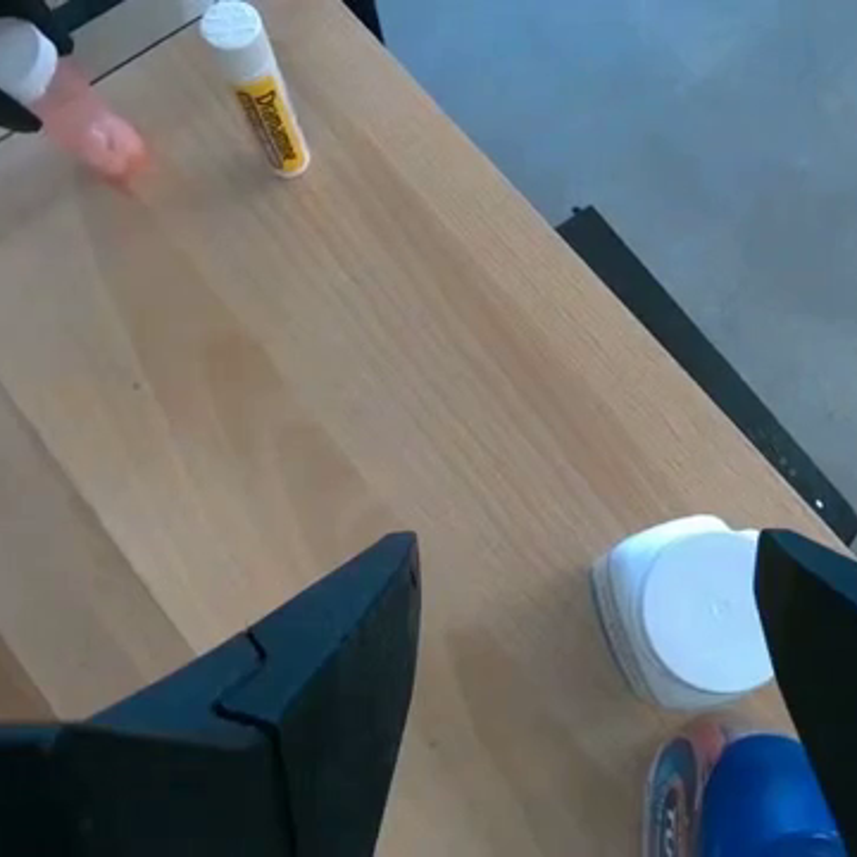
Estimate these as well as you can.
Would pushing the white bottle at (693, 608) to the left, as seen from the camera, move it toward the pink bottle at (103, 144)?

yes

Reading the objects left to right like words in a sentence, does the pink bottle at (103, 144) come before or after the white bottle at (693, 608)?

before

